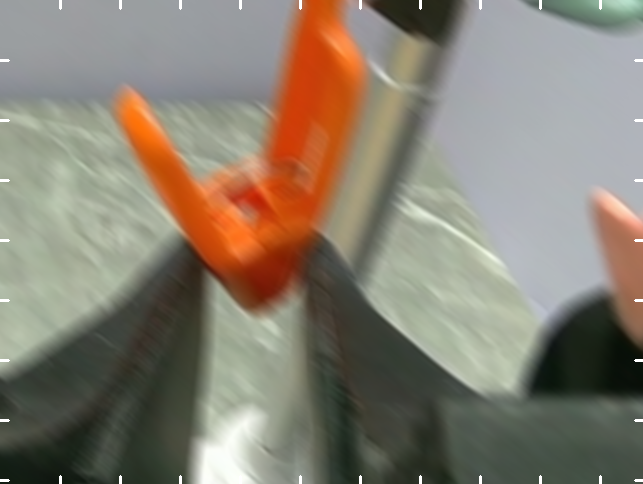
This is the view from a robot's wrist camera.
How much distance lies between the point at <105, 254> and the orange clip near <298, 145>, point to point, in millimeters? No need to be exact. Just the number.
425
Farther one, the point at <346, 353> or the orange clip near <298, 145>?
orange clip near <298, 145>
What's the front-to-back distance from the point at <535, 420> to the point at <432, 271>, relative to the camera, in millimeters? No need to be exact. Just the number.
545
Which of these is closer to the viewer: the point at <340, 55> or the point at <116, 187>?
point at <340, 55>
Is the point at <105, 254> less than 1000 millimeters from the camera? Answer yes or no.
Yes
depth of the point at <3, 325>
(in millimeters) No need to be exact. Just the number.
468
